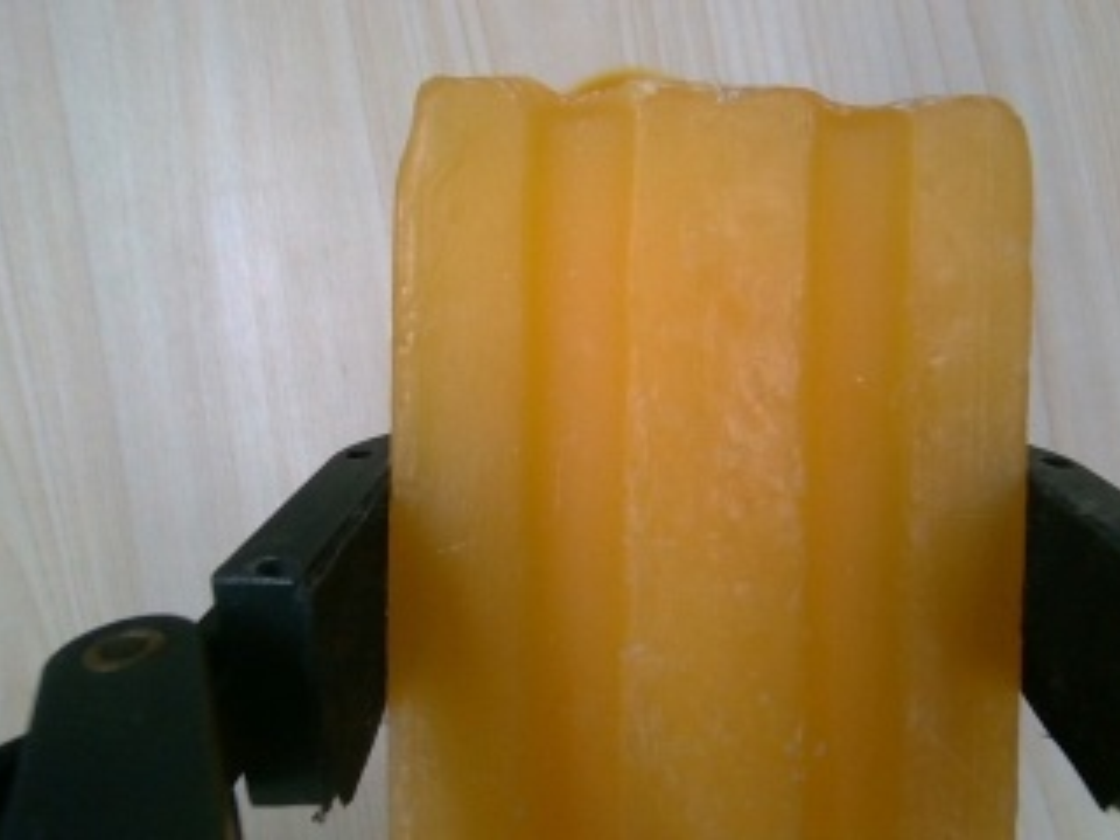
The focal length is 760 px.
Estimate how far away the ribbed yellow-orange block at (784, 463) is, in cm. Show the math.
Actual size ~ 6.5 cm
Edges: (392, 457), (1022, 468)
Size in pixels = sqrt((1022 - 392)**2 + (468 - 457)**2) = 630 px
Distance = focal length * actual size / size in pixels = 760 * 6.5 / 630 = 7.8 cm
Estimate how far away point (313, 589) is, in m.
0.065
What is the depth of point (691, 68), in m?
0.221
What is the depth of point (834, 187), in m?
0.078
